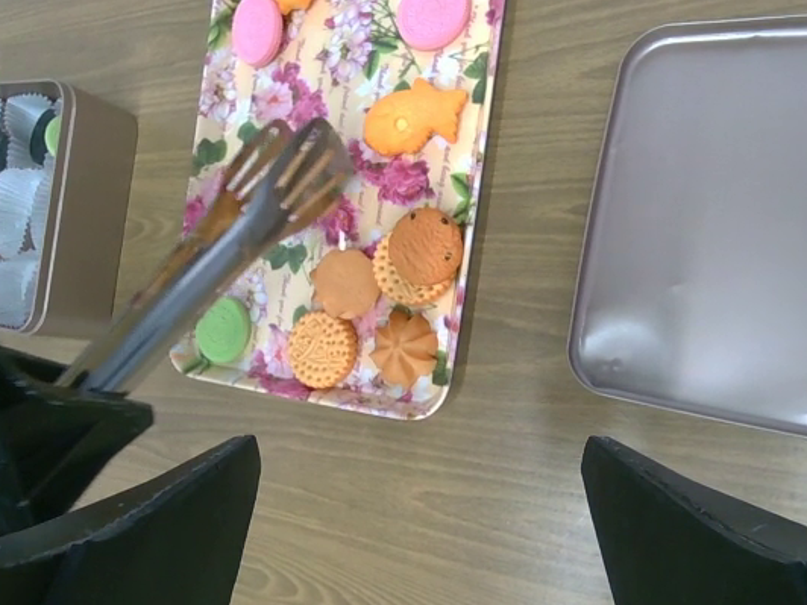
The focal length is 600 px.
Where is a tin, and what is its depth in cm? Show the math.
Pixel: (81, 196)
Edge pixels: (33, 81), (33, 332)
Apparent span = 332 - 81 = 251 px
True span ≈ 18.9 cm
Depth = focal length × true span / apparent span = 600 × 18.9 / 251 = 45.2 cm
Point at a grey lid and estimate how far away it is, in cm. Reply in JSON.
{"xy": [756, 226], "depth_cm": 27.1}
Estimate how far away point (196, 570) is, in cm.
10.8
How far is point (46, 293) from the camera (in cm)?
41.6
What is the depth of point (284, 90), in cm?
38.3
